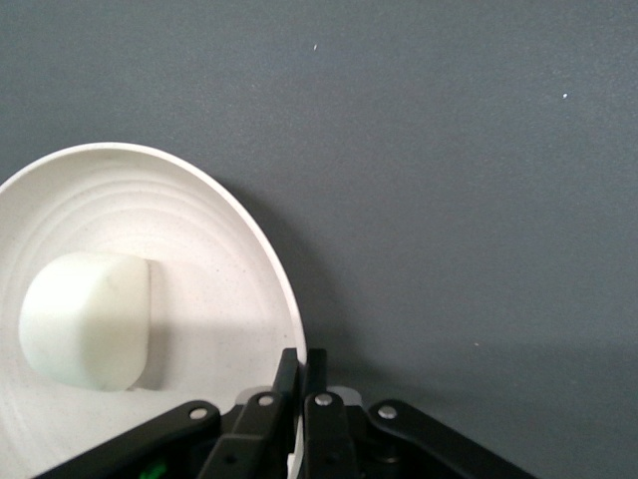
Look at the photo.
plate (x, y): (209, 248)
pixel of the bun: (86, 320)
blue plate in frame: 0.
